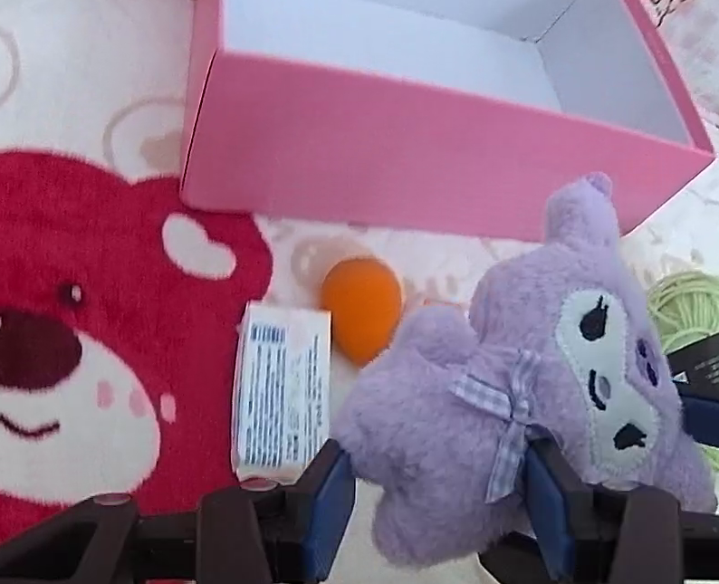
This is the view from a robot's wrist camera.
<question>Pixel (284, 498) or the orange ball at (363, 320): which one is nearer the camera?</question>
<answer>pixel (284, 498)</answer>
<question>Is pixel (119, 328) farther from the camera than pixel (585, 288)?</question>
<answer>yes</answer>
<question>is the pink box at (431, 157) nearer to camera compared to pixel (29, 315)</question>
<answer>no</answer>
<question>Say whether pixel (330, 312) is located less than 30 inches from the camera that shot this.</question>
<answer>yes</answer>
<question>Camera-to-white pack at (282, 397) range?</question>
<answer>11.4 inches</answer>
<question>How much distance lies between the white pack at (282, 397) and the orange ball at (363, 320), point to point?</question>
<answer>2.3 inches</answer>
